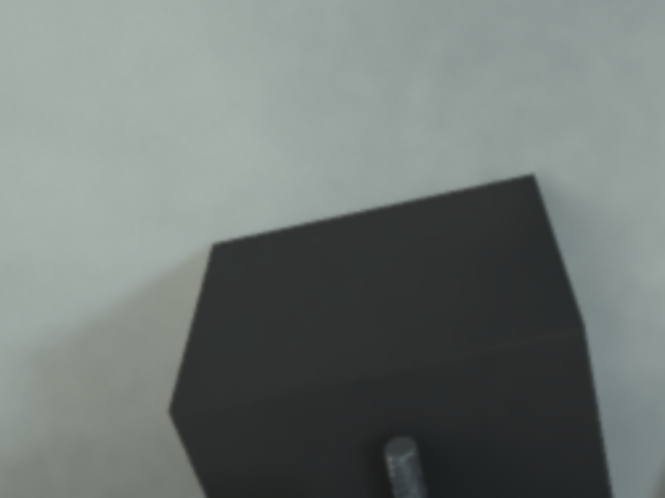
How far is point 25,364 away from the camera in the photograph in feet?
0.719

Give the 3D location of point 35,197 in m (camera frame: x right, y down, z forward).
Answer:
(-0.055, -0.010, 0.201)

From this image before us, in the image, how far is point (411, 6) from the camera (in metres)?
0.181

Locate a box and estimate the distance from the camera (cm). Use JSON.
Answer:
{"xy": [385, 364], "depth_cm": 15.3}

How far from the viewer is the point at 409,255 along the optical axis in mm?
179

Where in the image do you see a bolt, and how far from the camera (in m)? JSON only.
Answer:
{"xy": [409, 488], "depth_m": 0.154}

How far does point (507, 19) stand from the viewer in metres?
0.181

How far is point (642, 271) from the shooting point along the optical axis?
8.06 inches

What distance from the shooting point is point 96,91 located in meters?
0.190

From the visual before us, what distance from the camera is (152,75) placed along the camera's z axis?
18.9 centimetres

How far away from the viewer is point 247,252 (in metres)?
0.196
